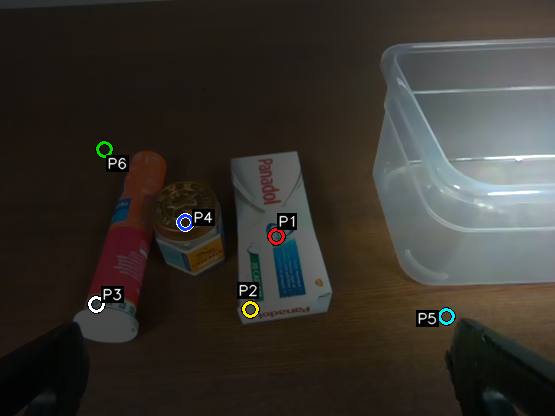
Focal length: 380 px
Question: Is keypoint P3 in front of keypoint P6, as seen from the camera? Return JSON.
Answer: {"result": true}

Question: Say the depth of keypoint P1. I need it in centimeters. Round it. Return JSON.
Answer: {"result_cm": 23}

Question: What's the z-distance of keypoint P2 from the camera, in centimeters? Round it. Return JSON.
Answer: {"result_cm": 21}

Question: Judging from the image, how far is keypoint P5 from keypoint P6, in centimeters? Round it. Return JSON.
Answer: {"result_cm": 30}

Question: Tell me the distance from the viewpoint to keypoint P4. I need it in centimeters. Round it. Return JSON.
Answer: {"result_cm": 22}

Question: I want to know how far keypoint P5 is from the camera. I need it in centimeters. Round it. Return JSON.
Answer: {"result_cm": 23}

